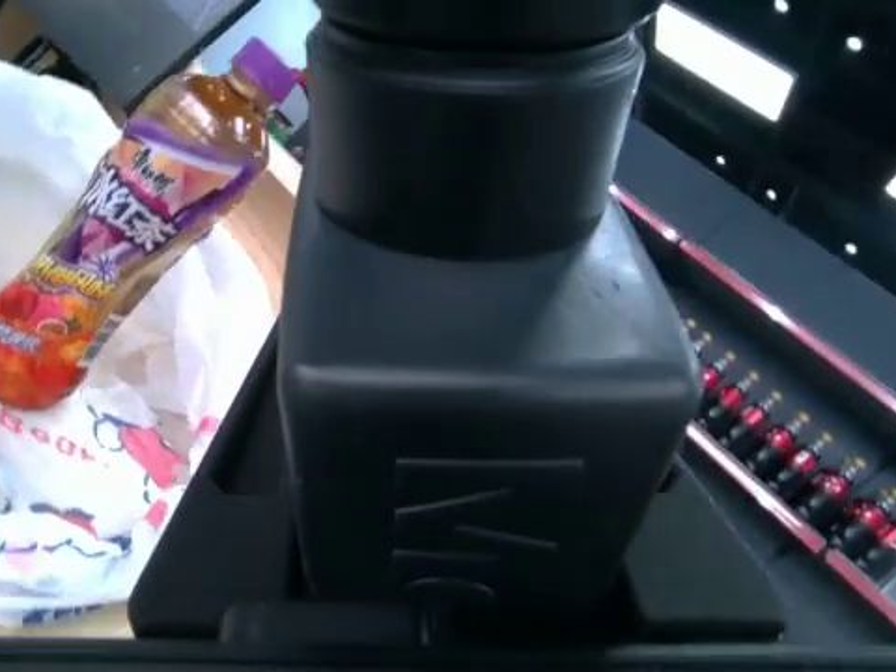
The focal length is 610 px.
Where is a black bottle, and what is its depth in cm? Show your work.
Pixel: (794, 476)
Edge pixels: (777, 493), (830, 436)
Span in pixels = √((830 - 777)² + (493 - 436)²) = 78 px
Physical span ≈ 28.1 cm
Distance = focal length × physical span / span in pixels = 610 × 28.1 / 78 = 219.8 cm
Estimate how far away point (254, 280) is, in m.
0.417
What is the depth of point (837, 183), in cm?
249.3
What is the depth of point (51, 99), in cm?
33.8
